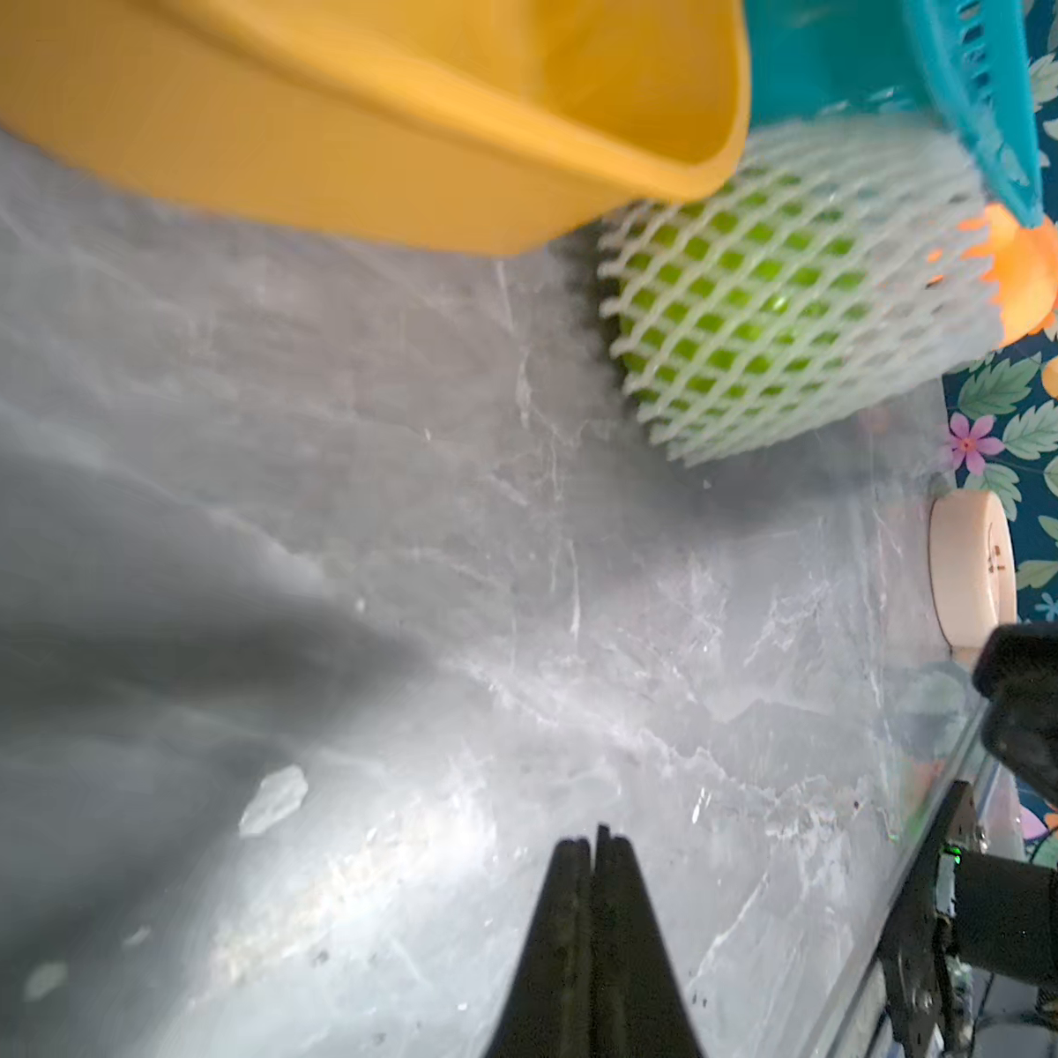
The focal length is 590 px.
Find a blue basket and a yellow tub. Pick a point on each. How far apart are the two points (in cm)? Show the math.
Blue basket: pixel (905, 56), depth ~ 14.3 cm
Yellow tub: pixel (423, 122), depth ~ 8.2 cm
Gap in the image plane ~ 11.3 cm
Depth gap = 14.3 - 8.2 = 6.1 cm
Distance = sqrt(gap in the image plane**2 + depth gap**2) = sqrt(11.3**2 + 6.1**2) = 12.8 cm
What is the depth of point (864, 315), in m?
0.167
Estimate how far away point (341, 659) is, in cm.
12.4
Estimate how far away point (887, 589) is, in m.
0.397
